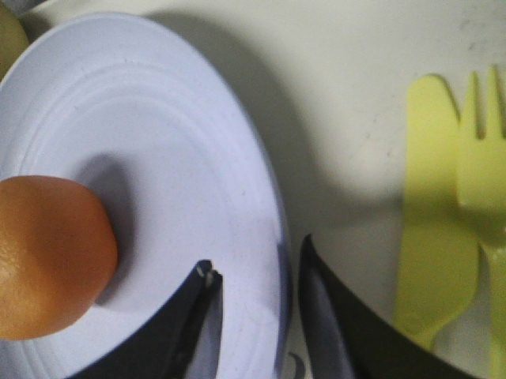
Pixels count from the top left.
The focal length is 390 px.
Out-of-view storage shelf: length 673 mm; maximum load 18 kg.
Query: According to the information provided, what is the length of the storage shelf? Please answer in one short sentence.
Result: The storage shelf is 673 mm long.
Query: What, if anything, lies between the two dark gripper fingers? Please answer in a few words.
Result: The rim of a white plate.
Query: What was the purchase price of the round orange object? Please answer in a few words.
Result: Cannot be determined from the photo.
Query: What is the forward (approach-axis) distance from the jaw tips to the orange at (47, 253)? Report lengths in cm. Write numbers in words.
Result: four centimetres
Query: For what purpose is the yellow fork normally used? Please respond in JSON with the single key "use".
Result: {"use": "picking up and eating food"}
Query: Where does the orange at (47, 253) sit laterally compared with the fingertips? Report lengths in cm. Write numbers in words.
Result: eight centimetres to the left
